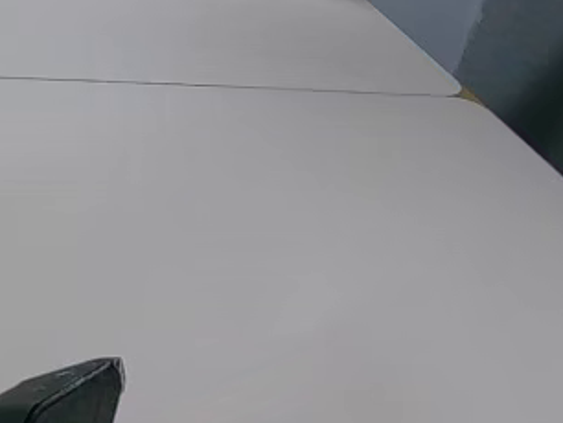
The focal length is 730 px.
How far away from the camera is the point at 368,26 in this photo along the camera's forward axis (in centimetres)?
36.1

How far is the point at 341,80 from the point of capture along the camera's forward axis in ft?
0.996

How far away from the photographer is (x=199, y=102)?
10.30 inches

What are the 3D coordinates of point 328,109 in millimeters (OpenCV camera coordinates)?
(18, -38, 279)

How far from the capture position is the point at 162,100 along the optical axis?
25.7 centimetres

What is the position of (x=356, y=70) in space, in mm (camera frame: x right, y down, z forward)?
(32, -59, 316)

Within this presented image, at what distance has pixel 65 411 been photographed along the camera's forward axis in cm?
8.0

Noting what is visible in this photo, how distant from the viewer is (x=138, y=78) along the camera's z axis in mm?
266

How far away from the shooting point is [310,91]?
0.951 feet

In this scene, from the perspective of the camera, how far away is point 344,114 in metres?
0.280

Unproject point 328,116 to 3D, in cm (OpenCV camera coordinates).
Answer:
(1.7, -3.4, 27.5)

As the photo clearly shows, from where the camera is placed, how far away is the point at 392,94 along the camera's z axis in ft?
1.004
